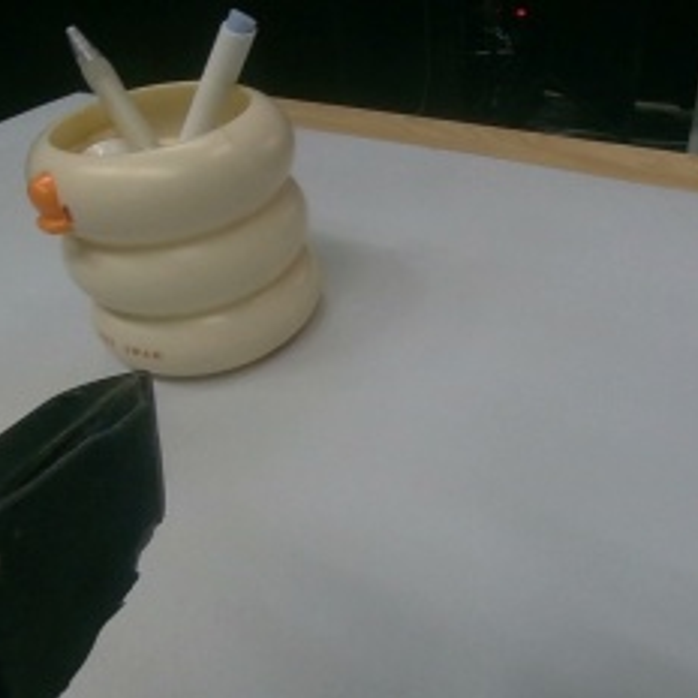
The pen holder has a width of 9.5 centimeters.
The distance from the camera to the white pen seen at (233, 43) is 25.8 centimeters.
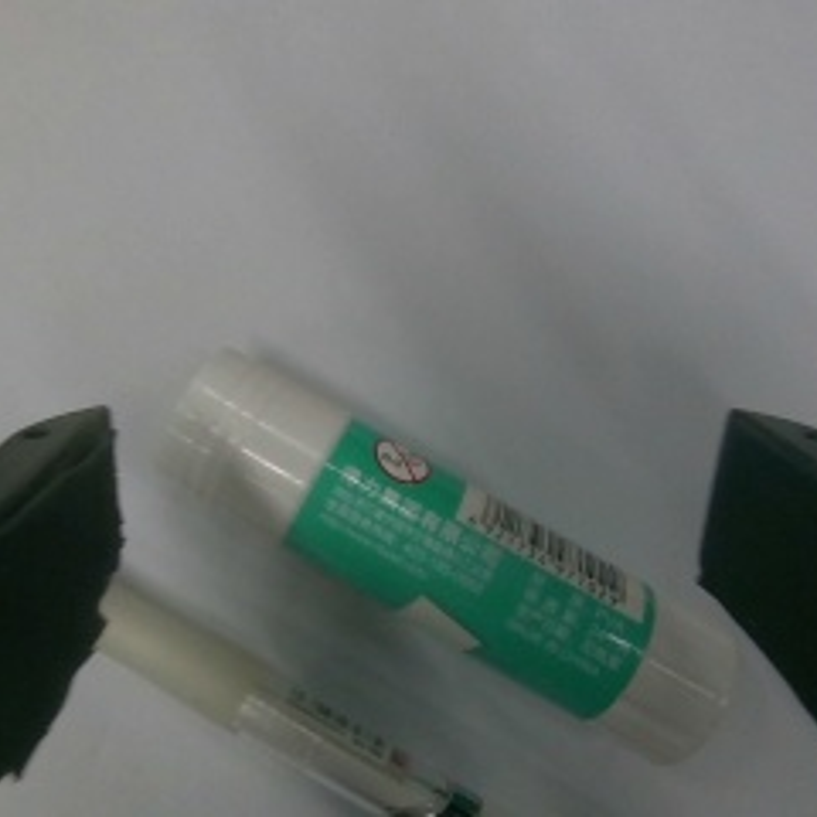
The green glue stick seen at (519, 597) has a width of 2.2 centimeters.
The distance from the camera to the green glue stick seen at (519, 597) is 11.3 centimeters.
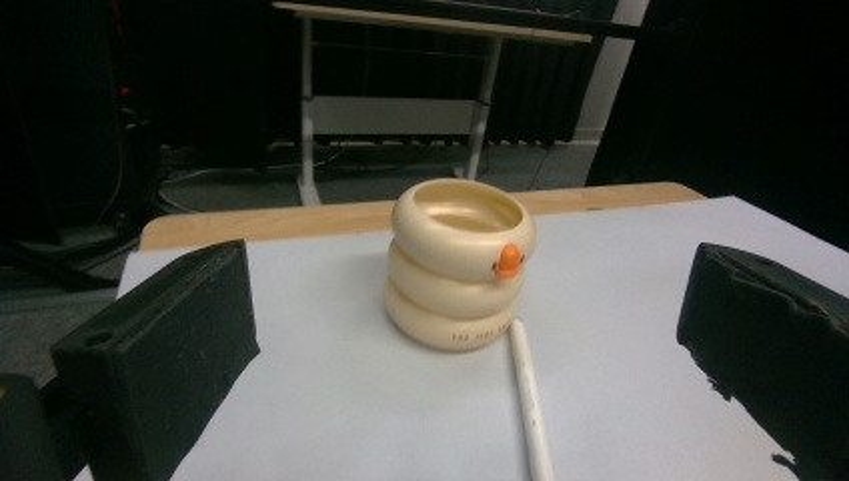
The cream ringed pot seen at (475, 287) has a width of 9.1 centimeters.
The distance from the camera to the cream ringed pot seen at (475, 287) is 28.8 centimeters.
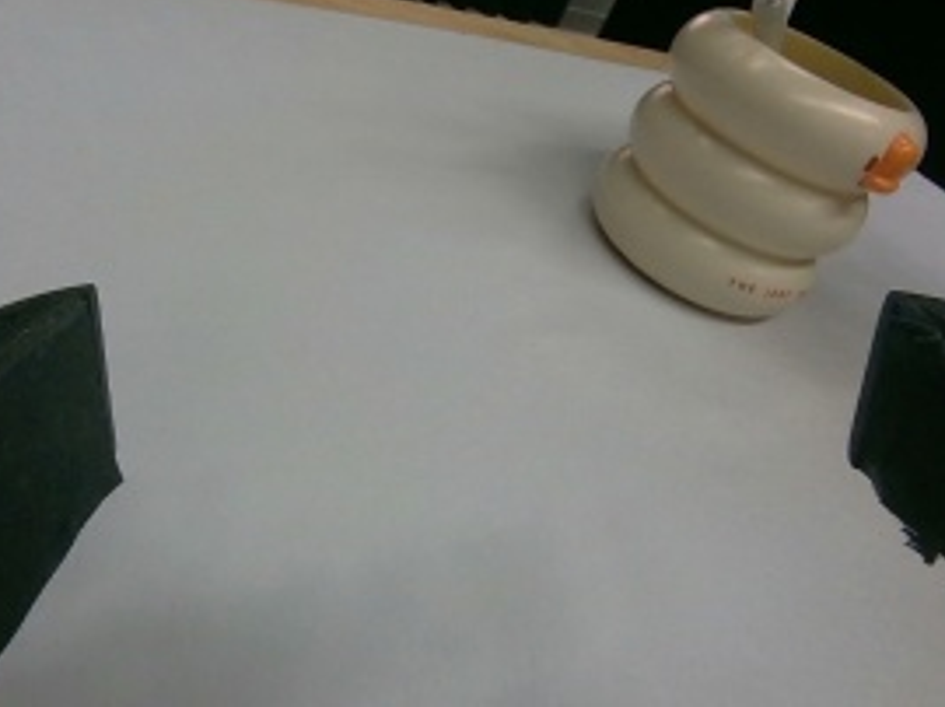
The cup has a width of 9.7 centimeters.
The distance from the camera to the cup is 26.7 centimeters.
